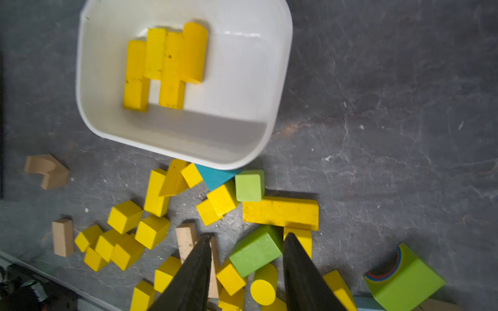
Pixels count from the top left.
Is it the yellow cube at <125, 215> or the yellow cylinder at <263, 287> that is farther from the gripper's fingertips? yellow cube
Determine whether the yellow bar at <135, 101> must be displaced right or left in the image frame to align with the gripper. right
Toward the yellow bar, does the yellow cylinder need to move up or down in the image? up
